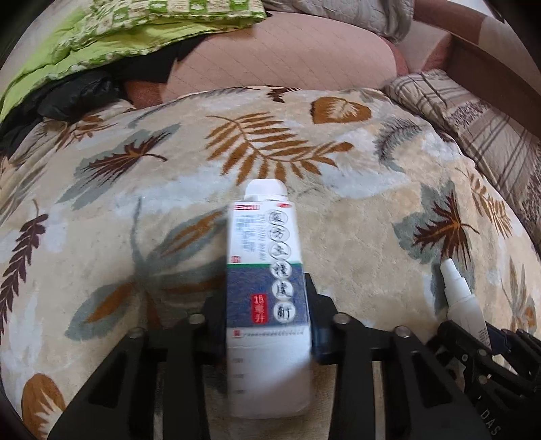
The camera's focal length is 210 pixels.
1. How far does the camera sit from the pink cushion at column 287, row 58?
approx. 33.8 centimeters
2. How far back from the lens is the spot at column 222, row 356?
approx. 6.7 centimeters
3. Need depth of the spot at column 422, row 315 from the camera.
approx. 10.8 centimeters
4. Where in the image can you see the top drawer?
I'd need a view that shows the top drawer, and this one doesn't.
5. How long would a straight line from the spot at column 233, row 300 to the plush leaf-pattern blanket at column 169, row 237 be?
approx. 7.5 centimeters
